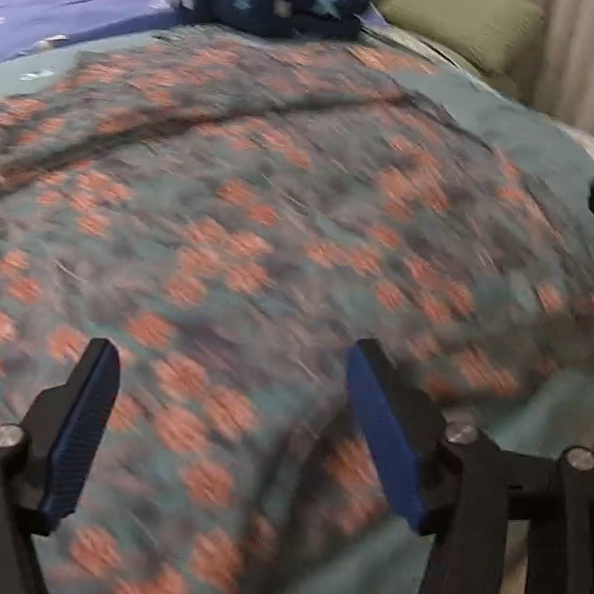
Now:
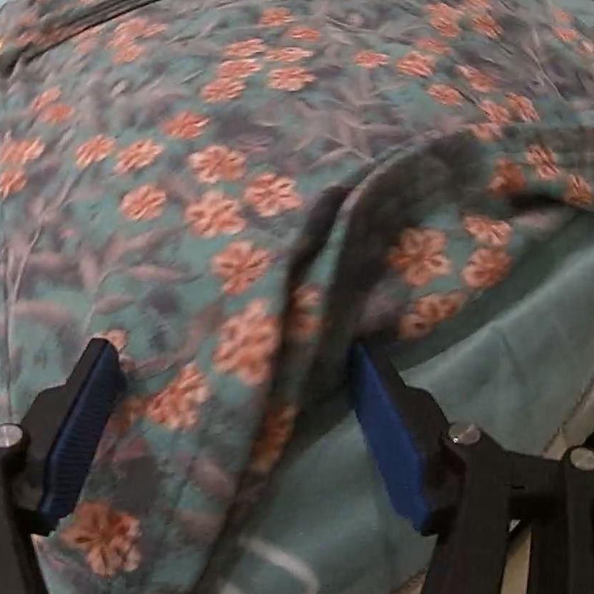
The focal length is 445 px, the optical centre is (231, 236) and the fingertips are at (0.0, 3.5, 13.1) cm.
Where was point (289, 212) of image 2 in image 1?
[247, 434]
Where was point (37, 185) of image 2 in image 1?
[12, 374]
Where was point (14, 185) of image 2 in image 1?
out of view
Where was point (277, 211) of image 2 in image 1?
[236, 432]
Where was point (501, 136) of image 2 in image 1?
[436, 352]
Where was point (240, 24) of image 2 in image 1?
[200, 200]
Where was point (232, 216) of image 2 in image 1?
[197, 435]
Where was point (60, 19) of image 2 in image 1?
[22, 162]
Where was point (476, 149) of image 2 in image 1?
[413, 369]
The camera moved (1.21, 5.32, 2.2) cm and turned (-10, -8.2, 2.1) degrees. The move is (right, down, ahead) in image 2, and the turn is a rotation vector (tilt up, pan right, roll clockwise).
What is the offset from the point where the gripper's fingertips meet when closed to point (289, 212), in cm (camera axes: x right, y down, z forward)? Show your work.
In image 1: (247, 434)
Lens distortion: too large to triangulate
Depth ≈ 13.6 cm
Right of the camera = (x - centre x) · depth / focal length = (289 - 231) · 13.6 / 445 = 1.8 cm
Down from the camera = (y - centre y) · depth / focal length = (212 - 236) · 13.6 / 445 = -0.7 cm
From the fingertips = (right, down, depth) - fingertips = (1.8, -0.7, 13.6) - (0.0, 3.5, 13.1) = (1.8, -4.2, 0.5) cm
Is that point where the fingertips would close? no
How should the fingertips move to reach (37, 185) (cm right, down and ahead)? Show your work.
In image 1: (12, 374)
Lens distortion: too large to triangulate
Depth ≈ 17.6 cm
Right of the camera ≈ -8.3 cm
Down from the camera ≈ -2.2 cm
From the fingertips = (right, down, depth) - fingertips = (-8.3, -2.2, 17.6) - (0.0, 3.5, 13.1) = (-8.3, -5.7, 4.5) cm
Is that point where the fingertips would close? no
